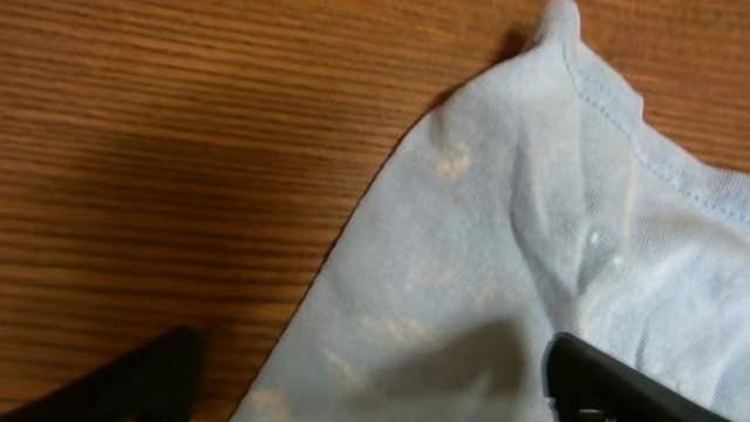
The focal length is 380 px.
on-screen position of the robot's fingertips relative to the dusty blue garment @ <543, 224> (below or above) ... Below.
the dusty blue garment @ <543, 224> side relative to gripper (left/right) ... Right.
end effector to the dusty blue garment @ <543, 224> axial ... 0.025 m.
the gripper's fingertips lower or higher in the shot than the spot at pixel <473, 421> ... Higher.
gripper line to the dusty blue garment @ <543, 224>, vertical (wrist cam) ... Up 0.021 m.
